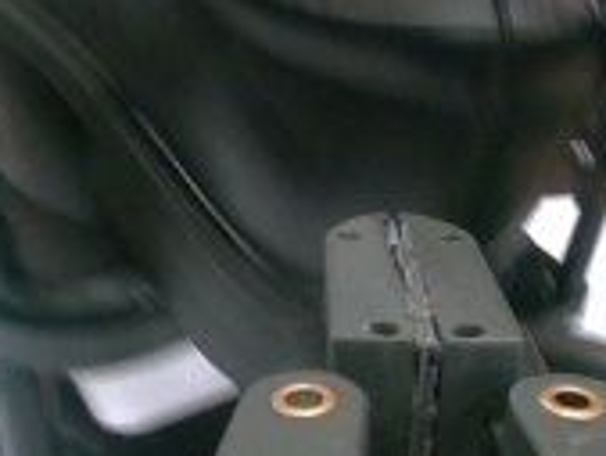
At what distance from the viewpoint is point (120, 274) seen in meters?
0.197

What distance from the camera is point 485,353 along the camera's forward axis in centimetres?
8.5

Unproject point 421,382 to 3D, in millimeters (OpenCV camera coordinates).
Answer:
(14, 18, 87)

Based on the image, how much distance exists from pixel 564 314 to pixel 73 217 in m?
0.249

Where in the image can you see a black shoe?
(299,102)

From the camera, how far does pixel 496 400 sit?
86 mm

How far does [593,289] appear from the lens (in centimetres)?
38.3

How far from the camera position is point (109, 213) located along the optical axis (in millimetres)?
188

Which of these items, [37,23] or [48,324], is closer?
[37,23]

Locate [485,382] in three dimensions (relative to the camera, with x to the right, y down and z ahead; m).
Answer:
(0.021, 0.017, 0.085)

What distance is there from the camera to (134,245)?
191 mm

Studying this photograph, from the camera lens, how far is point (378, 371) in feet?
0.284

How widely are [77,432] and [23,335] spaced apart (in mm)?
82

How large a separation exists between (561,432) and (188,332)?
0.447ft

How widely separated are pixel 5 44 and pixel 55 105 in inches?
0.62

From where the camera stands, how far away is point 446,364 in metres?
0.085
